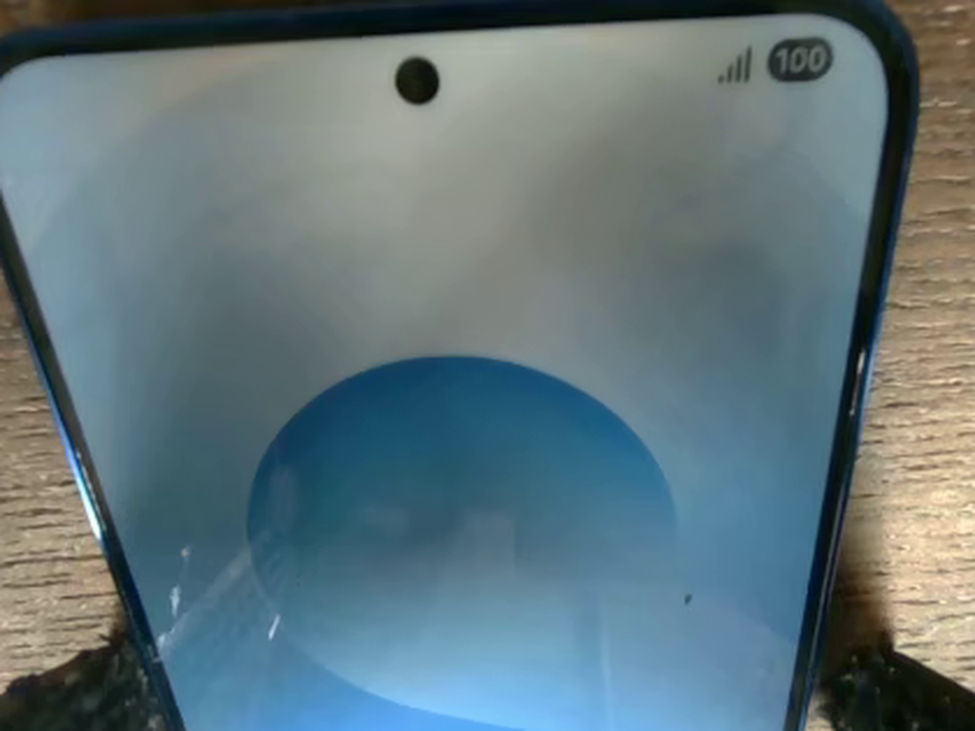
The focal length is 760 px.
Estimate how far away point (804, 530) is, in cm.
7.5
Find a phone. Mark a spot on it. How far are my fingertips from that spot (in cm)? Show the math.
Where the fingertips would meet: at (504, 686), depth ≈ 9.5 cm
Phone: at (446, 256), depth ≈ 6.2 cm
Forward = object depth - fingertip depth = 6.2 - 9.5 = -3.3 cm
Right of the fingertips ≈ -0.4 cm
Down from the fingertips ≈ -4.7 cm
Distance = √(forward² + right² + down²) = √((-3.3)² + (-0.4)² + (-4.7)²) = 5.8 cm
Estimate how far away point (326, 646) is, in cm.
8.2
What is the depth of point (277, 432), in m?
0.071
